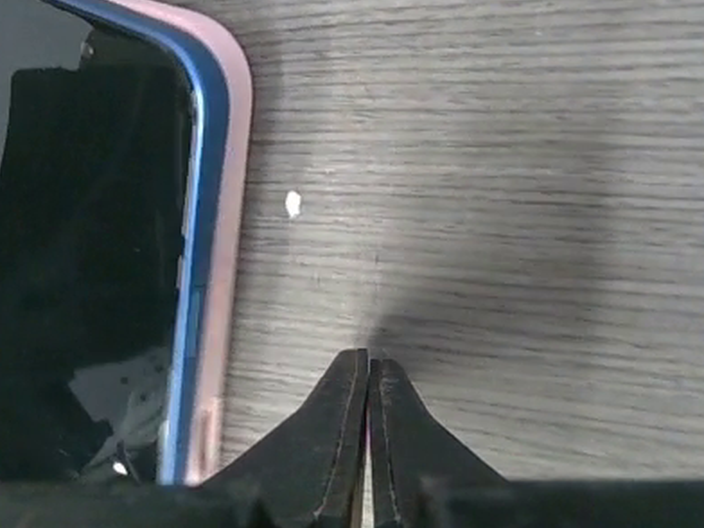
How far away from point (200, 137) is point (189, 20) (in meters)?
0.024

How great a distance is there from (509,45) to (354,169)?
0.038 metres

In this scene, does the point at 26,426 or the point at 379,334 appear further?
the point at 26,426

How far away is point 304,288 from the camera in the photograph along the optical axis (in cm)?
15.4

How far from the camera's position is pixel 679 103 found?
113 millimetres

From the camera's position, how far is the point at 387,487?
0.260ft

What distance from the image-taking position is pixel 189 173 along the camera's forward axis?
0.132 metres

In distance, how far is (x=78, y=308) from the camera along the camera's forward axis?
0.517 ft

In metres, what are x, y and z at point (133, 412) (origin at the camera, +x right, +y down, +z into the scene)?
(-0.049, 0.033, 0.159)

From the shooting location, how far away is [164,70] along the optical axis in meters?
0.129

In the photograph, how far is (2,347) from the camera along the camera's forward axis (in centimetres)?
17.6

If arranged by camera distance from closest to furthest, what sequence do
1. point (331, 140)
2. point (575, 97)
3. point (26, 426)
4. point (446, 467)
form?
point (446, 467), point (575, 97), point (331, 140), point (26, 426)

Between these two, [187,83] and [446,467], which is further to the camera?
[187,83]

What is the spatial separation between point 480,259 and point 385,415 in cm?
4.4

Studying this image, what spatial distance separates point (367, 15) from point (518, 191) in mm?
42

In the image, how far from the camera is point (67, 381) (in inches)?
6.56

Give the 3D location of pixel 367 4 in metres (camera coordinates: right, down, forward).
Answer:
(0.003, -0.047, 0.129)

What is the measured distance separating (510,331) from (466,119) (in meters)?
0.042

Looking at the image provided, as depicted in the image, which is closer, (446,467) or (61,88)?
(446,467)

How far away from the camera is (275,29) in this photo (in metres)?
0.137

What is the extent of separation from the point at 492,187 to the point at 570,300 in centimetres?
2.6

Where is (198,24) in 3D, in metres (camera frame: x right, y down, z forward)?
(-0.029, -0.045, 0.135)

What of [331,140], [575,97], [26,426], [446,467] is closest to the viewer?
[446,467]
